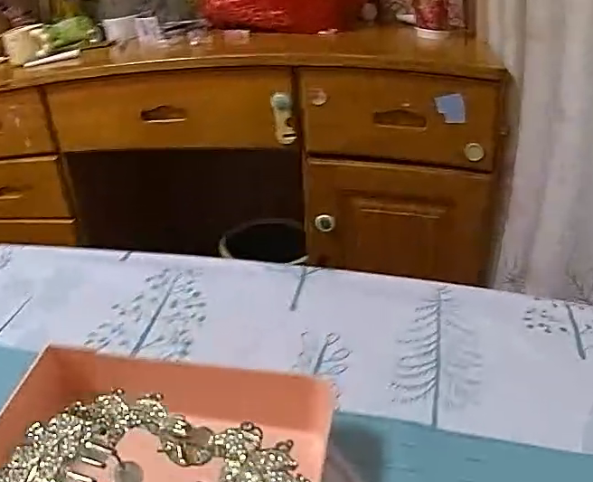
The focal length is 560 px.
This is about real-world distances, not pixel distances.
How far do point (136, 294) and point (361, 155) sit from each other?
1.978 feet

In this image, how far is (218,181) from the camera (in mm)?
1449

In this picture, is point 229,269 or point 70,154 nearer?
point 229,269

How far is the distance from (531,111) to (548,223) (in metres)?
0.198

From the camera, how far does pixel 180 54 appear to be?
946 millimetres

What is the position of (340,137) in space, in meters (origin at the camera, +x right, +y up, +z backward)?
(0.080, 0.178, -0.943)

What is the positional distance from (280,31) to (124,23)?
365 millimetres

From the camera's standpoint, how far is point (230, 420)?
31.5 centimetres

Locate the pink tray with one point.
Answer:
(286,400)

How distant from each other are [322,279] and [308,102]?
0.543 metres

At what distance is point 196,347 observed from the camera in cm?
38.1

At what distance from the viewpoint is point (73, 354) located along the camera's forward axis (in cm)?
31.0

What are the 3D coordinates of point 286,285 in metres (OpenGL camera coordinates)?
(-0.008, -0.035, -0.444)

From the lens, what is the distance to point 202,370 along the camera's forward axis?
29.9 cm

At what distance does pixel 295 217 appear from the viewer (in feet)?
4.684

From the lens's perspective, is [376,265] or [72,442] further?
[376,265]

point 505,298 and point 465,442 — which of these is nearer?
point 465,442

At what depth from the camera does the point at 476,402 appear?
0.334 meters

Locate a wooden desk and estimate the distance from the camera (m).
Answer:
(213, 133), 0.984 m
